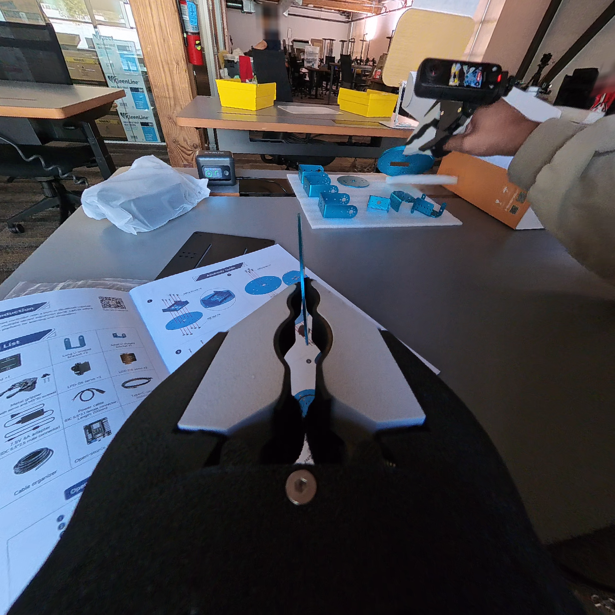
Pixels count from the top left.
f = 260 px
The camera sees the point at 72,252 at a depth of 14 in.
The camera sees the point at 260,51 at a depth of 67 in.
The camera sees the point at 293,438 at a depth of 8 in.
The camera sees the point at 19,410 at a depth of 7 in.
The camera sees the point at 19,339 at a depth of 8 in.
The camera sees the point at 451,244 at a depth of 18 in.
